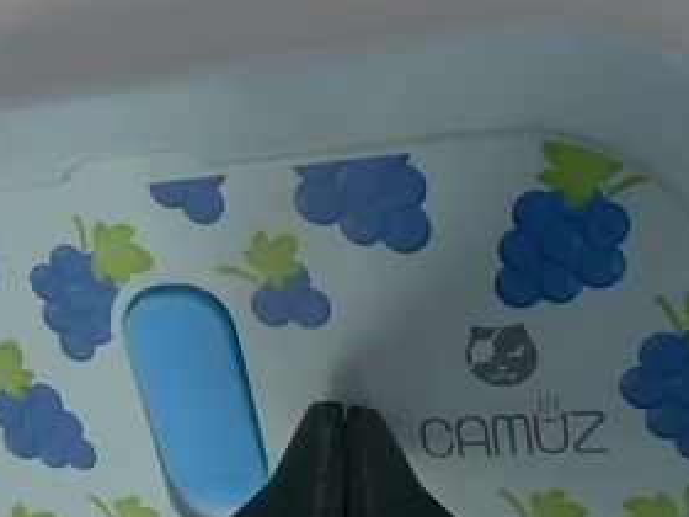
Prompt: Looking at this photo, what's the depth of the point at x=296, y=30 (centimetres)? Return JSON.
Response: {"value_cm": 18}

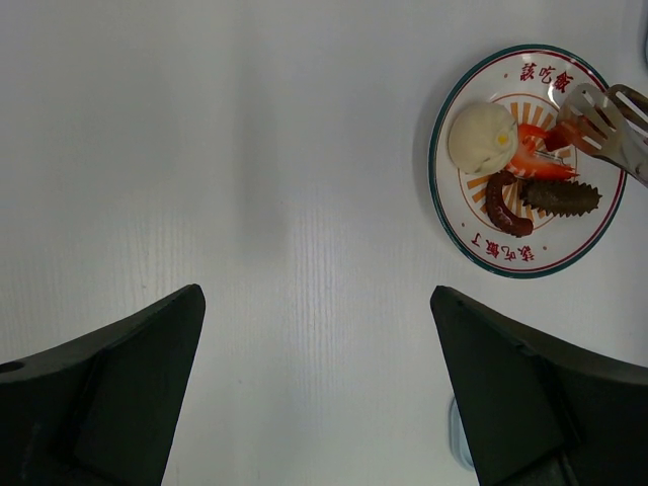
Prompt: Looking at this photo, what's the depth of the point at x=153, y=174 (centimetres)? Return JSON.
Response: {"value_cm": 30}

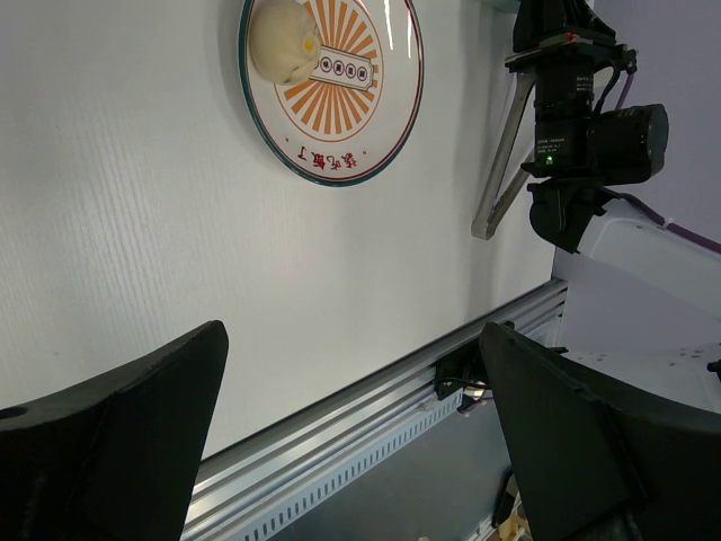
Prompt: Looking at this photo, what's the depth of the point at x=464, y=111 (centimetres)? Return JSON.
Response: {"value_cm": 53}

